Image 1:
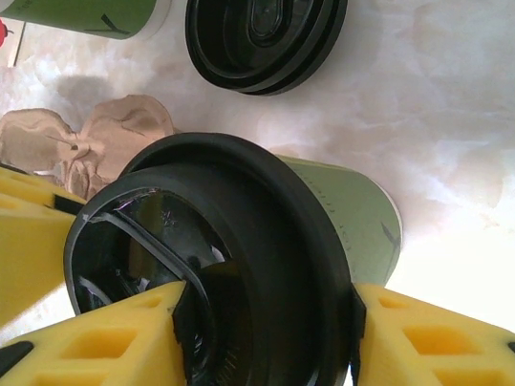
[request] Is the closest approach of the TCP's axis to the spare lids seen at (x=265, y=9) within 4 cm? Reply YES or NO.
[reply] NO.
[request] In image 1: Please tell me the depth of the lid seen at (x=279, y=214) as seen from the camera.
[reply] 9 cm.
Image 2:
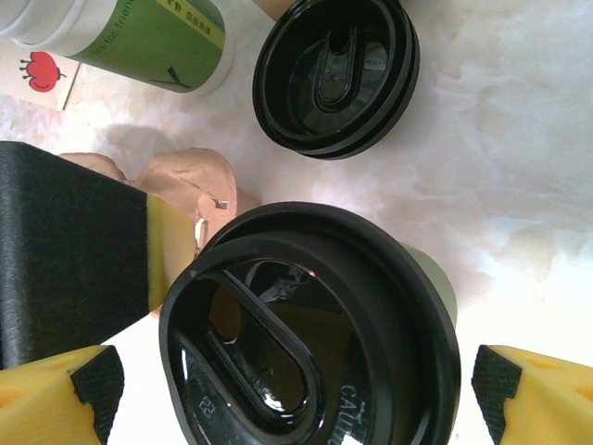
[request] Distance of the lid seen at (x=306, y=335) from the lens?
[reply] 9 cm.
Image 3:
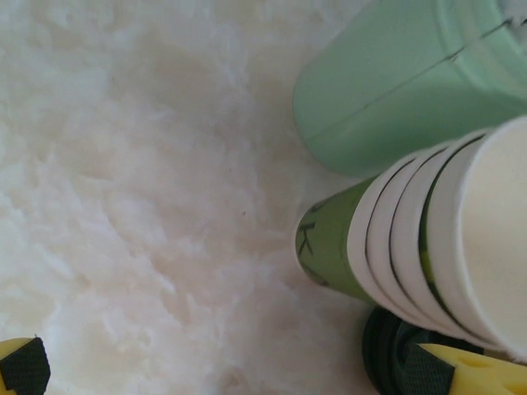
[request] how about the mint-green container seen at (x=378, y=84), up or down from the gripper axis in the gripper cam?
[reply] Up.
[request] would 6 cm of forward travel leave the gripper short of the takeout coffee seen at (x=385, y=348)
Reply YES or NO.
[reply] YES.
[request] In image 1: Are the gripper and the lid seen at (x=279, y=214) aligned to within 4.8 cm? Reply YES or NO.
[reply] YES.
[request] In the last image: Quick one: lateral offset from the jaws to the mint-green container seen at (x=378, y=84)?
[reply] 8 cm to the right.
